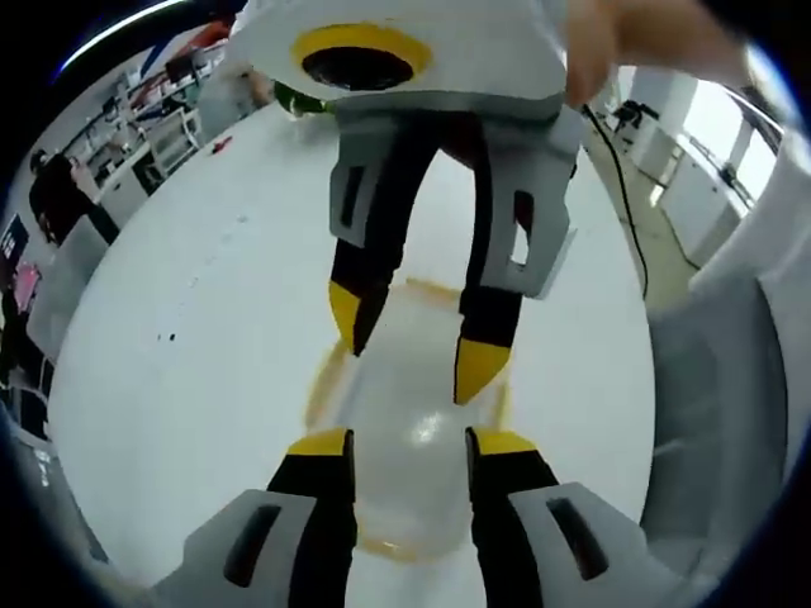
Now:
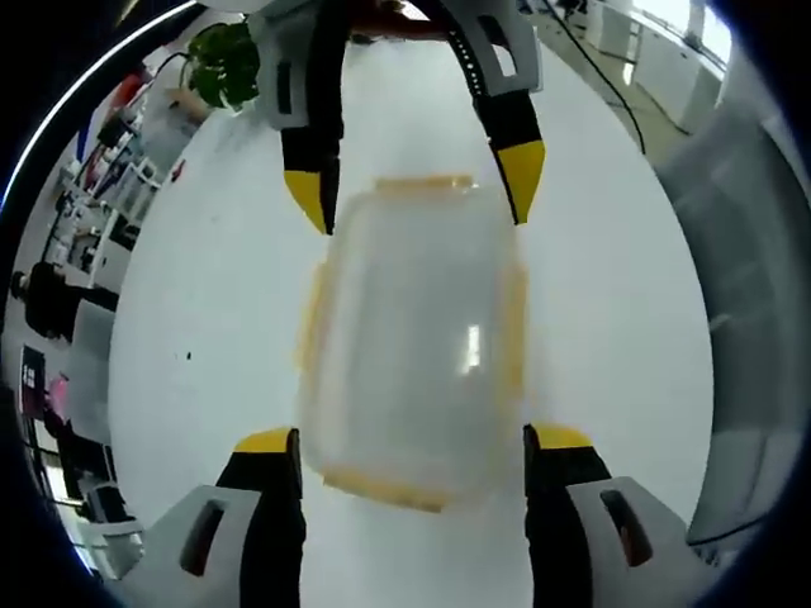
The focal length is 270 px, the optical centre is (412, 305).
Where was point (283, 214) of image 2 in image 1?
[310, 247]
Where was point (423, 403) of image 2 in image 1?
[390, 469]
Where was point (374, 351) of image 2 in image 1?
[359, 412]
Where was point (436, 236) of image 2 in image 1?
[445, 329]
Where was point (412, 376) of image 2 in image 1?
[387, 444]
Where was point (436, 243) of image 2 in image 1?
[443, 336]
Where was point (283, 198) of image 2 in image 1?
[315, 231]
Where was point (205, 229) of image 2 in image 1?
[230, 221]
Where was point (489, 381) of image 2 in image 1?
[452, 467]
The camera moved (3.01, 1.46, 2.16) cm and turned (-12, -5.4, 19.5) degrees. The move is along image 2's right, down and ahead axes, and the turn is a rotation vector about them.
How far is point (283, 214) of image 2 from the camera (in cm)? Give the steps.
In image 1: (310, 247)
Lens distortion: too large to triangulate
Depth ≈ 27.9 cm
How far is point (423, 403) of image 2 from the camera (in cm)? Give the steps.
In image 1: (390, 469)
Lens distortion: too large to triangulate
Depth ≈ 18.5 cm
